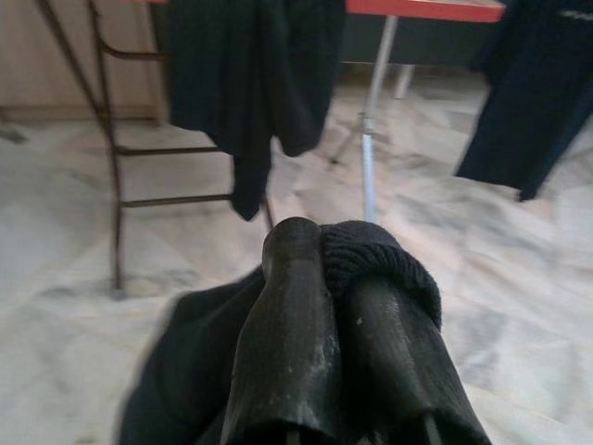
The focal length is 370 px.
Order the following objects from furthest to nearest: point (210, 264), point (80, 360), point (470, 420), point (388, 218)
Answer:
point (388, 218), point (210, 264), point (80, 360), point (470, 420)

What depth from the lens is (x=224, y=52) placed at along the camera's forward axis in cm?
36.5

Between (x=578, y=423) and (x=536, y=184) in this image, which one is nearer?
(x=578, y=423)

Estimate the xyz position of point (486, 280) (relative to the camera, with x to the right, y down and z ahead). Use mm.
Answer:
(542, 161, 1058)

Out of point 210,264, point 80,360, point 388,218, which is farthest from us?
point 388,218

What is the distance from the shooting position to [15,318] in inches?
32.81

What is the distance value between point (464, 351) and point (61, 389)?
897 millimetres

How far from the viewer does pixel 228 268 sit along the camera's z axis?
0.973 meters

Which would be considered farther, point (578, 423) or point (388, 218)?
point (388, 218)

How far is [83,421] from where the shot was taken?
70.3 centimetres

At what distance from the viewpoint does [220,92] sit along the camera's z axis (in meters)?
0.391

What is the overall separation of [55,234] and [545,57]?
1.379 meters

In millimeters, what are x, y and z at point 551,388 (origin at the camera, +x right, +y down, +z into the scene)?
(590, 382, 856)

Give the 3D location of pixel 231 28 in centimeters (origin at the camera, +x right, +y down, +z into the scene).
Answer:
(-6.4, -18.8, 35.2)

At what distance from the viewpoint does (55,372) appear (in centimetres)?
77.0

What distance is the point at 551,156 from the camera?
104.8 cm

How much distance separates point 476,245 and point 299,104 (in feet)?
3.079

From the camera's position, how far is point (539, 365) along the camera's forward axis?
893 mm

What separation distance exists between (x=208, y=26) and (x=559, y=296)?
115.1cm

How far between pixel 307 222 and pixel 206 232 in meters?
0.999

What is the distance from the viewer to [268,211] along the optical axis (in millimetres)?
976

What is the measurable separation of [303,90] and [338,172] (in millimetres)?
922
